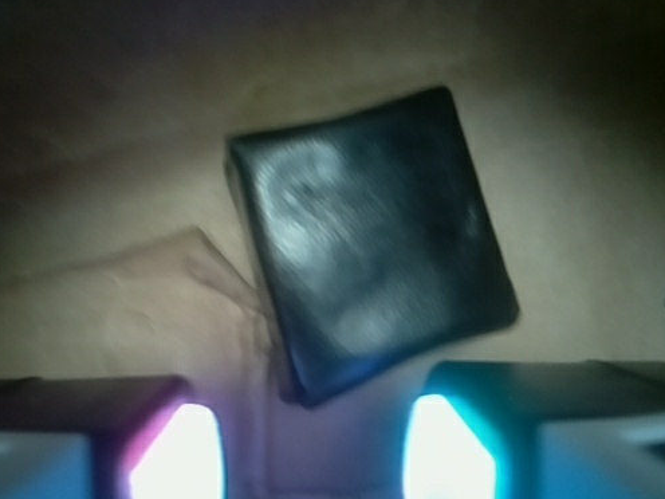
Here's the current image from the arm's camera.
need distance the surface at (x=473, y=58) to the surface at (x=55, y=268)
approximately 10.9 cm
Camera-to-surface at (x=473, y=58) range?
approximately 10.8 cm
how far apart the surface at (x=16, y=327) and the surface at (x=232, y=474)
approximately 5.6 cm
